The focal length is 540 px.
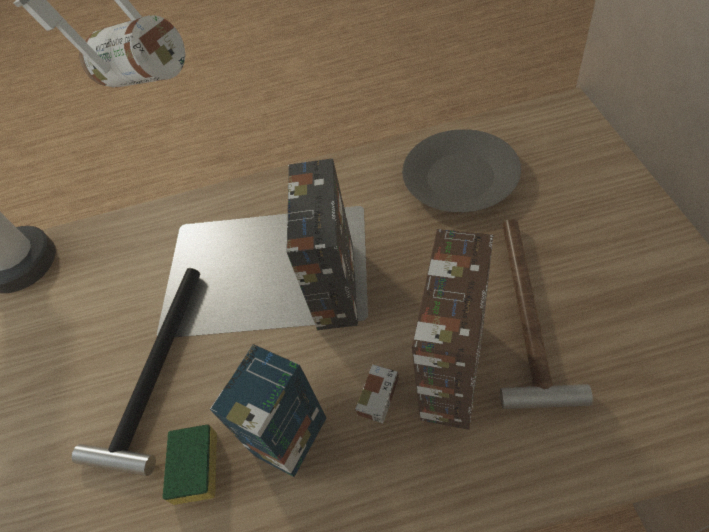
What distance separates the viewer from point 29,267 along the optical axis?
936 millimetres

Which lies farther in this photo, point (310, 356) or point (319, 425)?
point (310, 356)

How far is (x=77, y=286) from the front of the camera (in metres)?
0.940

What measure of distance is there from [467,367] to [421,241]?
368 millimetres

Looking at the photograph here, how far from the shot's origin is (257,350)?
621mm

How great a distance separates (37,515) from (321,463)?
38.4 centimetres

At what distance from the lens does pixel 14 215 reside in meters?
2.288

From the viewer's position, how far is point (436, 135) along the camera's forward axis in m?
1.005

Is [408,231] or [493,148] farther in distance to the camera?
[493,148]

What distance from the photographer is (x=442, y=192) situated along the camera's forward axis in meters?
0.945

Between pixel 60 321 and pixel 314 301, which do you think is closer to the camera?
pixel 314 301

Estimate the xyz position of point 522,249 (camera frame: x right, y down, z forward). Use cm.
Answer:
(25.8, -2.5, 83.0)

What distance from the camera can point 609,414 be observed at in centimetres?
69.0

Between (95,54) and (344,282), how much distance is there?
0.426 meters

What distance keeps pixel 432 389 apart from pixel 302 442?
186mm

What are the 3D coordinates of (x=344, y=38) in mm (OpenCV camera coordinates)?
(-50, -1143, 2727)

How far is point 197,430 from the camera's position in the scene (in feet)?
2.359
